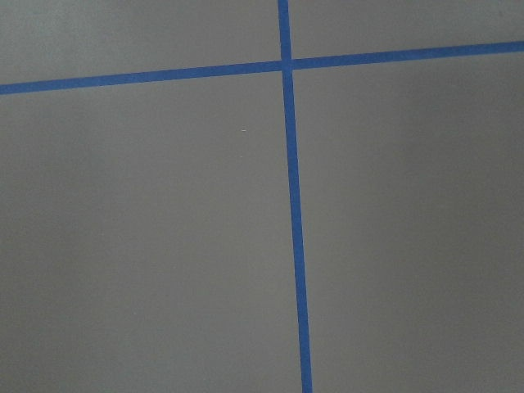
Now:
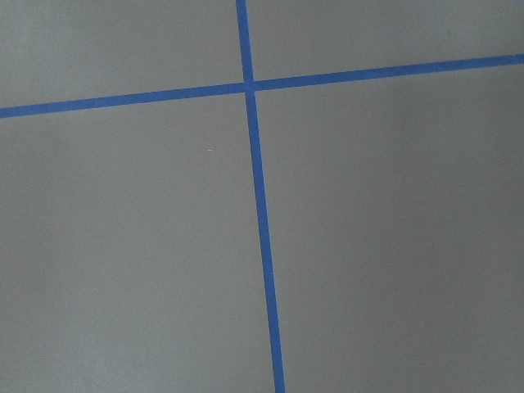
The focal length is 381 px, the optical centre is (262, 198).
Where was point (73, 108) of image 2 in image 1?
[105, 83]
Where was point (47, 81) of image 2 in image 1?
[80, 55]
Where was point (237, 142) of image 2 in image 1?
[271, 123]
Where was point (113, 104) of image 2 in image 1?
[146, 80]
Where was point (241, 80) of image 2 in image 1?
[279, 58]
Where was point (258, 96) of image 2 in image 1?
[295, 75]
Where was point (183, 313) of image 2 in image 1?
[211, 296]
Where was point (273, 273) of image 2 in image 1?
[304, 260]
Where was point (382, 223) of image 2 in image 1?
[421, 212]
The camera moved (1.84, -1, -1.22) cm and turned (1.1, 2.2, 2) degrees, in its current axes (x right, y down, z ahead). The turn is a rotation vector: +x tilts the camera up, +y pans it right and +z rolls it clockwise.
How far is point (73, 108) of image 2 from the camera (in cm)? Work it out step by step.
Match in image 1: (105, 83)
Lens distortion: small
Without the rotation = (105, 83) rotated by (-1.1, -2.2, -2) degrees = (85, 95)
Parallax in y = 95 − 108 = -13 px
Pixels from centre = 95 − 198 = -103 px
Depth = (focal length × move down − pixels from centre × move ahead) / parallax = (381 × (-1) − (-103) × (-1.22)) / (-13) = (-381 − 125.66) / (-13) = -506.66 / (-13) = 39.0 cm
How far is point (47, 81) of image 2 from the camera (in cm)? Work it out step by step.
Match in image 1: (80, 55)
Lens distortion: small
Without the rotation = (80, 55) rotated by (-1.1, -2.2, -2) degrees = (58, 67)
Parallax in y = 67 − 81 = -14 px
Pixels from centre = 67 − 198 = -131 px
Depth = (focal length × move down − pixels from centre × move ahead) / parallax = (381 × (-1) − (-131) × (-1.22)) / (-14) = (-381 − 159.82) / (-14) = -540.82 / (-14) = 38.6 cm
